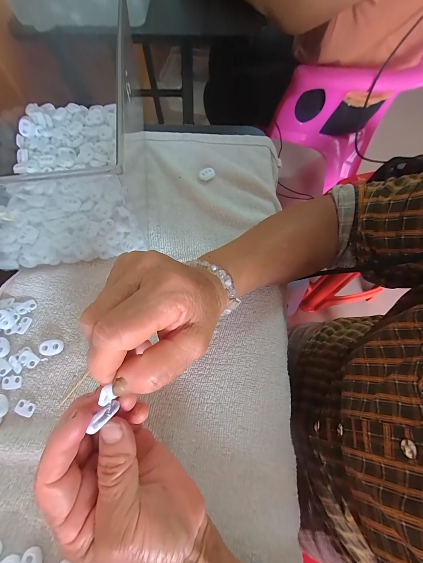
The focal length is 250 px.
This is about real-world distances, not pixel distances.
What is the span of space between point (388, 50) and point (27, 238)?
3.046 feet

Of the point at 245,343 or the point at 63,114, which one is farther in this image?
the point at 63,114

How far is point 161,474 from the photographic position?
180 millimetres

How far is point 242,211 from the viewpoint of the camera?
320 mm

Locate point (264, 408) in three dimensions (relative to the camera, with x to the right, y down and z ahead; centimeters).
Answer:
(5.1, 12.1, 23.7)

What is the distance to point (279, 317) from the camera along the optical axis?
0.272 metres

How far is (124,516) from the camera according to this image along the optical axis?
0.447 feet

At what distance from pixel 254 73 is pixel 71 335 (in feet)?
2.493

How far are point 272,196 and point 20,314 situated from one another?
32.7cm

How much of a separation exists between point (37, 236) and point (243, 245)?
23.8 cm

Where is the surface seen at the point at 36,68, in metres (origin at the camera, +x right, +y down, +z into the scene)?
(-0.350, -0.427, 0.502)

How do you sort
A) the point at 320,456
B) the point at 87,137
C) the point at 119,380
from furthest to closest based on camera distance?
the point at 87,137 > the point at 320,456 > the point at 119,380

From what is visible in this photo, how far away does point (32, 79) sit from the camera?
508 millimetres

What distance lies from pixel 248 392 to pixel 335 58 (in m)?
0.865

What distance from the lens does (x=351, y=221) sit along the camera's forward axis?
26.2 cm

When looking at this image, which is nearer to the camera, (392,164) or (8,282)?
(8,282)

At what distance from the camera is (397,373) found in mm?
214

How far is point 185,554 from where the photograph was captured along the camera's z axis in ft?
0.494

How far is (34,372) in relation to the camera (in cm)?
25.1

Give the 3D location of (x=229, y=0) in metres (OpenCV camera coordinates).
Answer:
(0.037, -0.581, 0.517)

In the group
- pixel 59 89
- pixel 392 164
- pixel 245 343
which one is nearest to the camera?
pixel 245 343

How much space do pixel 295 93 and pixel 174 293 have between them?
0.797m

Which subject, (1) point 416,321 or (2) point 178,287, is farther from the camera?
(1) point 416,321
